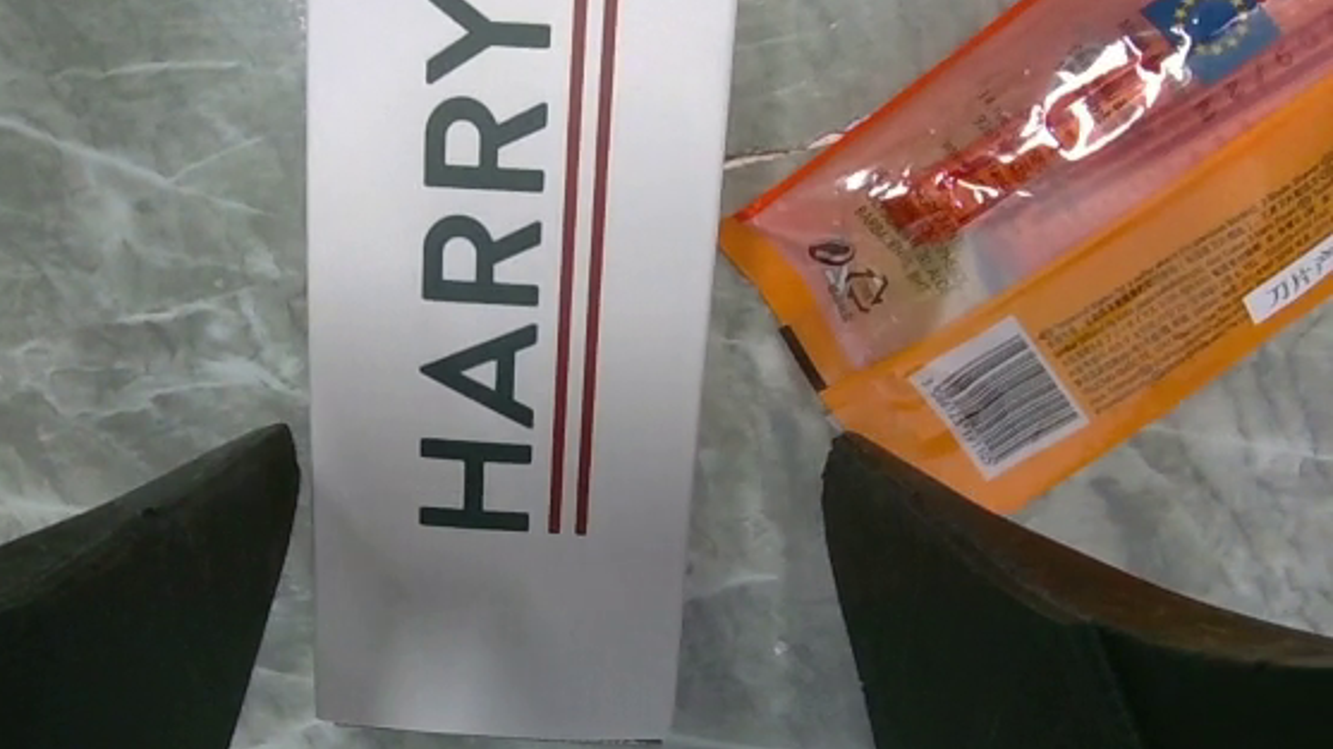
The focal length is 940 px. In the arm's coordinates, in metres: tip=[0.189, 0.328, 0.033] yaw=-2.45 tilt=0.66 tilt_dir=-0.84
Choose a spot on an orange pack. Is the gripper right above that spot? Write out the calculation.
Orange pack: pixel (1085, 216)
Spot straight below the gripper: (552, 454)
Offset right in the image: about 0.082 m
Offset up in the image: about 0.038 m
Image right, in the arm's axes = (cos(yaw), sin(yaw)) = (cos(-2.45), sin(-2.45)) = (-0.770, -0.638)
Image up, in the arm's axes = (-sin(yaw), cos(yaw)) = (0.638, -0.770)
Move = offset right * image right + offset up * image up = 0.082 * (-0.770, -0.638) + 0.038 * (0.638, -0.770) = (-0.039, -0.082) m
New position = tip + move = (0.189, 0.328) + (-0.039, -0.082) = (0.150, 0.246) m
Distance to move = sqrt((-0.039)^2 + (-0.082)^2) = 0.091 m
Lined up (within 0.02 m)? 0.091 >= 0.02, so no
